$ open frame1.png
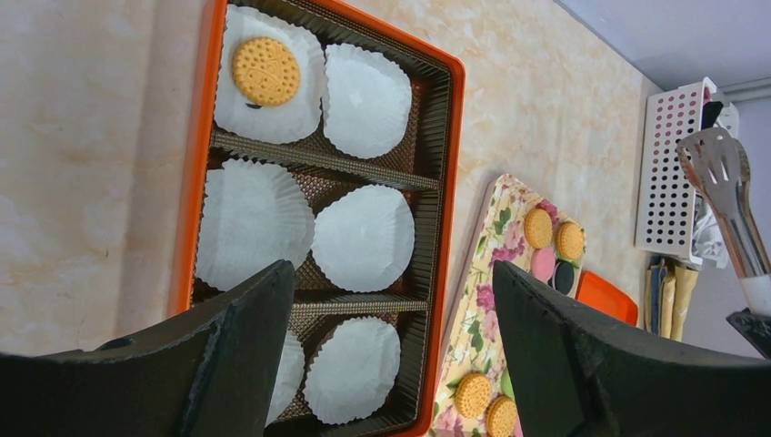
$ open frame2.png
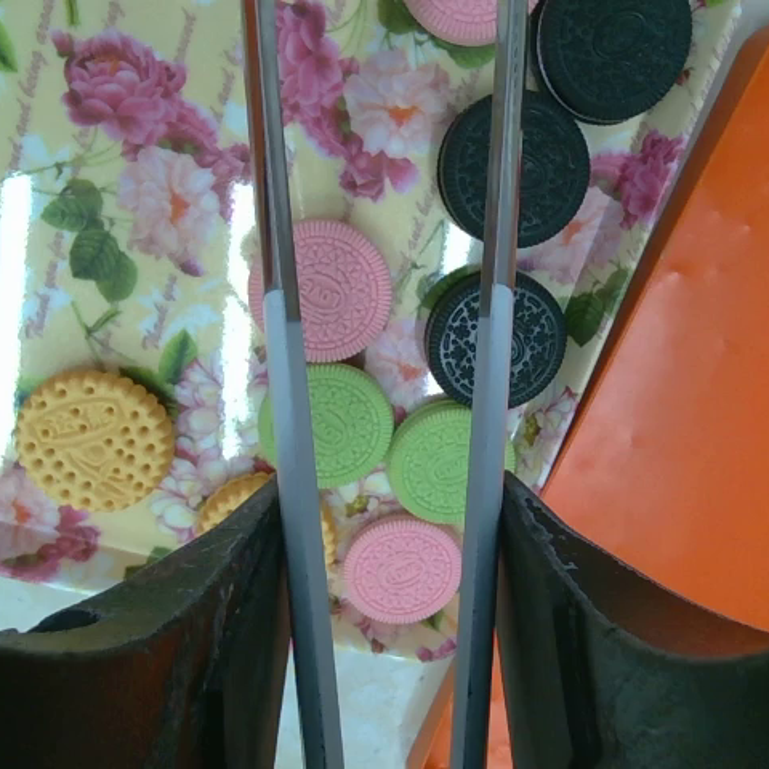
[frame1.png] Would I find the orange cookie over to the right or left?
Left.
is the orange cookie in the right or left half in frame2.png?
Left.
